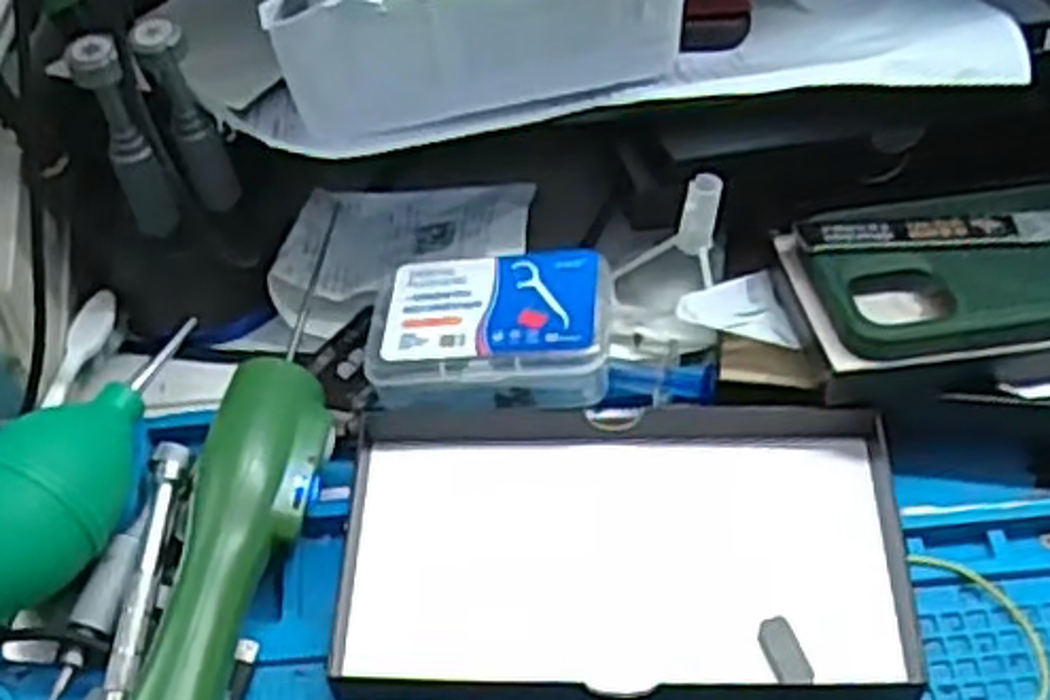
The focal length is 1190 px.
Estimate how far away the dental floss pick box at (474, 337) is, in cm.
41.9
